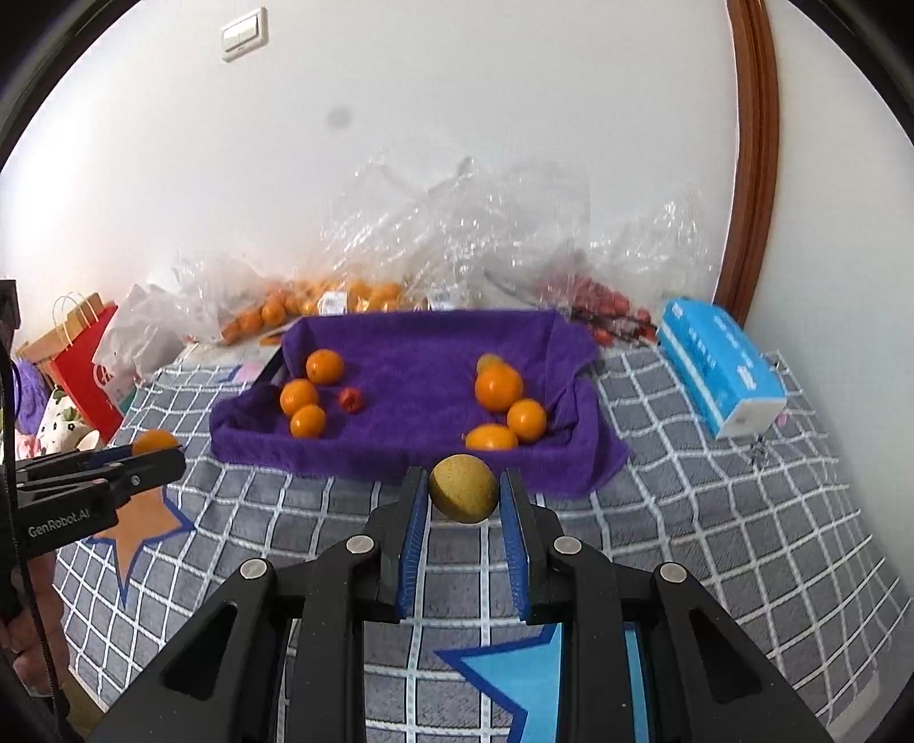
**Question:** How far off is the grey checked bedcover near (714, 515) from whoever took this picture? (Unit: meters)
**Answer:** 0.211m

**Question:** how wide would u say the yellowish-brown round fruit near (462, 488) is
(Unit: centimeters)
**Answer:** 2.5cm

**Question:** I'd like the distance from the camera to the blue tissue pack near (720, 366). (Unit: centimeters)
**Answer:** 26.0cm

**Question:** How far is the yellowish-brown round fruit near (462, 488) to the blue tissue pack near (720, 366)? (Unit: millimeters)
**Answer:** 282mm

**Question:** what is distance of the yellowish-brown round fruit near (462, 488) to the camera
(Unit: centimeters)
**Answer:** 11.0cm

